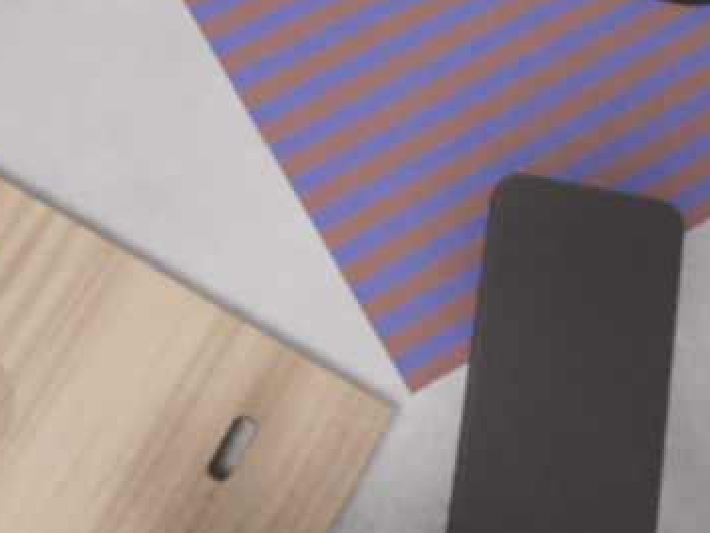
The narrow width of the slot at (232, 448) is 0.8 centimetres.
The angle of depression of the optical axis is 77°.
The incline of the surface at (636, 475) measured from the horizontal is 0°.
